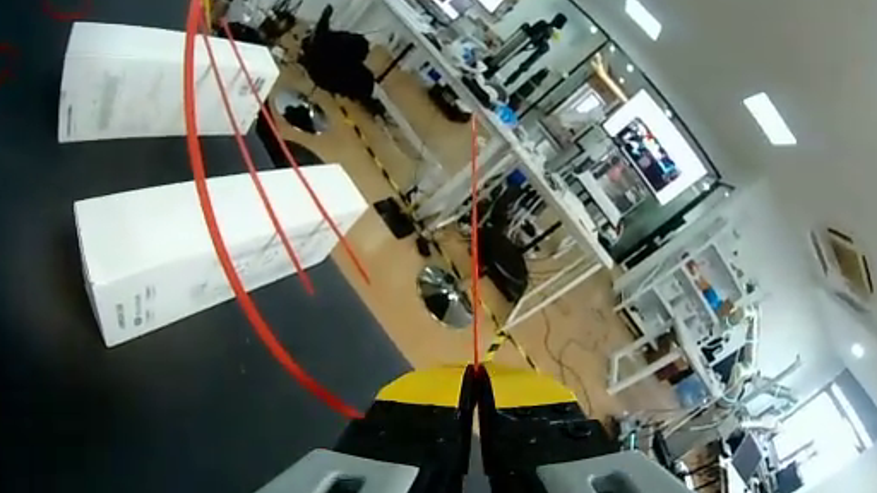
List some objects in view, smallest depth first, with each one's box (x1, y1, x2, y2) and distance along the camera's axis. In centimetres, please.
1. black office chair: [277, 5, 385, 134]; 163.2 cm
2. round metal stool base: [416, 265, 473, 329]; 182.7 cm
3. round metal stool base: [274, 89, 329, 135]; 184.7 cm
4. wall-mounted display screen: [603, 91, 707, 205]; 188.9 cm
5. blue storage bin: [673, 373, 709, 409]; 381.1 cm

